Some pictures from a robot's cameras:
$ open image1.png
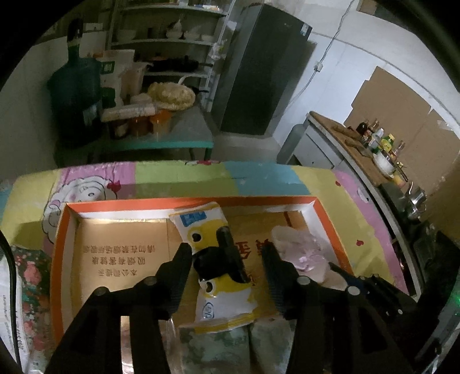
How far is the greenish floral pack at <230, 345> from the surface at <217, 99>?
about 2.065 metres
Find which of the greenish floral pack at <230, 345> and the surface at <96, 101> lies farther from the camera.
the surface at <96, 101>
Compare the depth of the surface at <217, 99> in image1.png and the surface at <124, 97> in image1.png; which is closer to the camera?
the surface at <124, 97> in image1.png
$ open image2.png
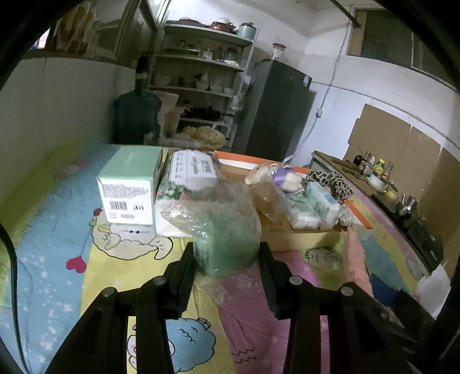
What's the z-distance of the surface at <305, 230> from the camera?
about 0.262 metres
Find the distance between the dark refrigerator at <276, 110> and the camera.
about 1.757 metres
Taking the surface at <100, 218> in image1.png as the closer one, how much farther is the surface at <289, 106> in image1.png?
about 1.605 metres
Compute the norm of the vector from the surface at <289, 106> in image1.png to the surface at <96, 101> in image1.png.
about 1.889 metres
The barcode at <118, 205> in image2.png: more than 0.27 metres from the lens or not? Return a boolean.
false
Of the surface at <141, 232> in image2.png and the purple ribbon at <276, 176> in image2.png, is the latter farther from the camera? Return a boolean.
true
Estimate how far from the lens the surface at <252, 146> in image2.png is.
about 1.995 metres
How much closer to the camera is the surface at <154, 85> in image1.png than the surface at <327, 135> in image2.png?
0.682 metres
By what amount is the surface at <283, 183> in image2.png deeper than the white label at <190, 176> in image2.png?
about 0.086 metres
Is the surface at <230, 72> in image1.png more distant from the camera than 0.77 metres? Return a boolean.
true
